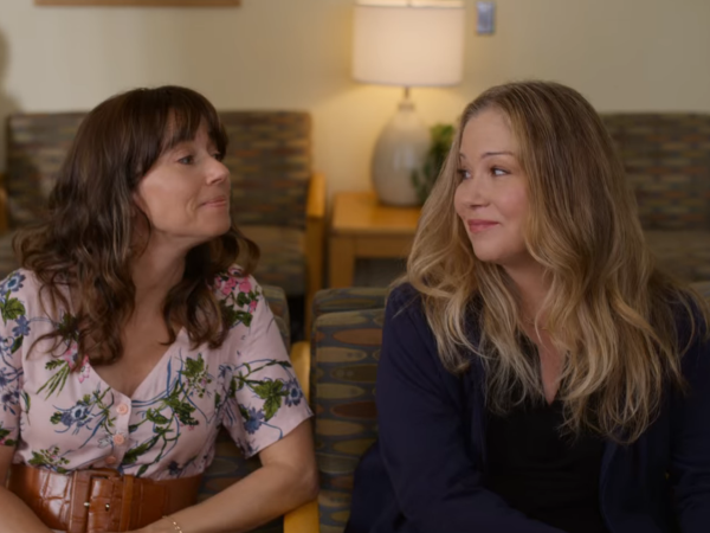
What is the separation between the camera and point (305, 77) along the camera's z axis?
13.9 feet

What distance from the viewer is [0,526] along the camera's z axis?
1630mm

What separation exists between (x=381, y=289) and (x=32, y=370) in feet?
2.15

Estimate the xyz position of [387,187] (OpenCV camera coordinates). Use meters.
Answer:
(0.12, -0.30, 4.05)

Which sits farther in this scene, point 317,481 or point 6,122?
point 6,122

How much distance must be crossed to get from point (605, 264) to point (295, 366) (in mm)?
756

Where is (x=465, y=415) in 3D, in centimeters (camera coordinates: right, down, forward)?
(17, 23, 168)

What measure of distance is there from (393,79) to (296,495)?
2365 mm

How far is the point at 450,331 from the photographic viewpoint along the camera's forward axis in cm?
165

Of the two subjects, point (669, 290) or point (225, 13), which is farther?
point (225, 13)

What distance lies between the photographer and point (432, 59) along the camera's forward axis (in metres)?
3.85

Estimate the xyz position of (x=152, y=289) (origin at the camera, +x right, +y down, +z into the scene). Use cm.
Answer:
(-35, 4, 180)

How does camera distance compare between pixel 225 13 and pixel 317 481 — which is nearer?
pixel 317 481

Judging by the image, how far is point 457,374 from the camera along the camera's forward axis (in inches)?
65.2

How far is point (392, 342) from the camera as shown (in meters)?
1.67

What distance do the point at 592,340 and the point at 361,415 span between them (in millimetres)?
429

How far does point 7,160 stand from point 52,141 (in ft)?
0.64

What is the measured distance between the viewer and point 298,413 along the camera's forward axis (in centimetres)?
179

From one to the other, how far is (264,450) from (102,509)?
28 centimetres

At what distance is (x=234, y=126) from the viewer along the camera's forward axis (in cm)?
414

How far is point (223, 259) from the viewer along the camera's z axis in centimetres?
187
